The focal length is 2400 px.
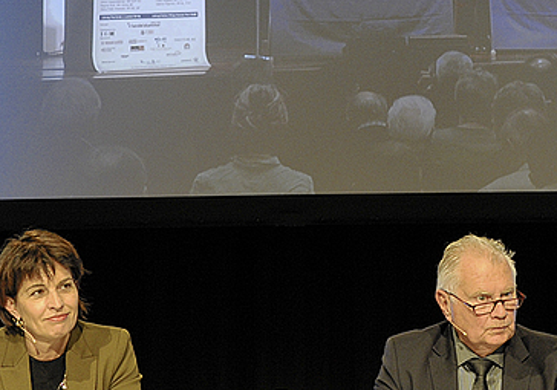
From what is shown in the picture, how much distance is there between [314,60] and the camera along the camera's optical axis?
27.5ft

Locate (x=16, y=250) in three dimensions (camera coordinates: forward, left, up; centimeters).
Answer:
(549, 60, -13)

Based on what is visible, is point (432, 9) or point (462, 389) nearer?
point (462, 389)

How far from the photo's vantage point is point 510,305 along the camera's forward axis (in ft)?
16.8

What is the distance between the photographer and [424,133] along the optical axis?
827cm

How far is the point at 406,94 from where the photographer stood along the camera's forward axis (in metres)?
8.30

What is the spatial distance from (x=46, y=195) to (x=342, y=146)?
1061mm

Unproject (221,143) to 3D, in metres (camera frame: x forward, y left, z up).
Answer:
(8.39, 0.20, 0.18)

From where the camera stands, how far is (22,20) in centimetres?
858

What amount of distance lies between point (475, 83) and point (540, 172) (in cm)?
38

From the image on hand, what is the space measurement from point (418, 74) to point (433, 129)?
0.20 m

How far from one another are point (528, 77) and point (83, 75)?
1.57m

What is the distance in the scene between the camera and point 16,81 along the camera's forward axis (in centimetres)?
857

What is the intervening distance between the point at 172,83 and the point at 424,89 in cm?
89

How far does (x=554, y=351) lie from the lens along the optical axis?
524cm

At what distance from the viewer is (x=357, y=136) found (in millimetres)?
8309

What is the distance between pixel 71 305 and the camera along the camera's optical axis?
5386 mm

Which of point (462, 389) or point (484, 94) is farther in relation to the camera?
point (484, 94)

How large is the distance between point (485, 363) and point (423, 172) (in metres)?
3.02

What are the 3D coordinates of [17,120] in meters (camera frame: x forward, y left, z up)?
(8.54, 0.93, 0.27)
